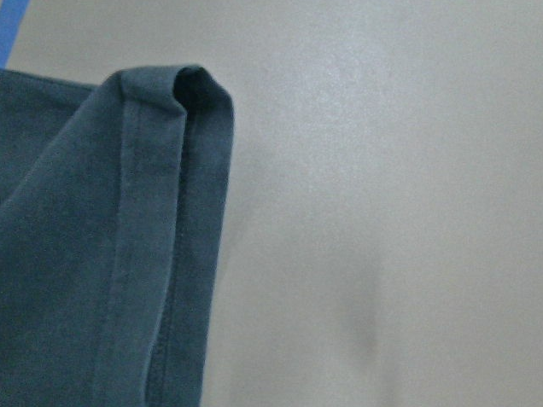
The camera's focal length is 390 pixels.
Tell me if the spot at (x=243, y=137) is nearer to the camera than 20 in.
a) Yes b) No
a) Yes
checking depth order, the stitched hem at (x=156, y=212) or the spot at (x=463, y=332) nearer the camera?
a) the stitched hem at (x=156, y=212) b) the spot at (x=463, y=332)
a) the stitched hem at (x=156, y=212)
The spot at (x=241, y=275) closer than the spot at (x=432, y=150)?
a) No b) Yes
b) Yes
How far from the stitched hem at (x=156, y=212) is the spot at (x=241, y=275)?
a) 1.2 in b) 1.7 in
b) 1.7 in
The spot at (x=149, y=309) further away than the spot at (x=434, y=78)?
a) Yes b) No
b) No
What is the depth value of the spot at (x=146, y=279)?
a) 16.1 in b) 6.1 in c) 26.3 in d) 9.9 in
b) 6.1 in
How far from the spot at (x=243, y=137) is the spot at (x=146, y=279)?
a) 15.6 in b) 5.1 in c) 8.9 in d) 2.9 in
d) 2.9 in
need distance the spot at (x=149, y=309) to the spot at (x=434, y=78)
a) 2.1 in b) 3.1 in c) 7.1 in d) 4.7 in
c) 7.1 in
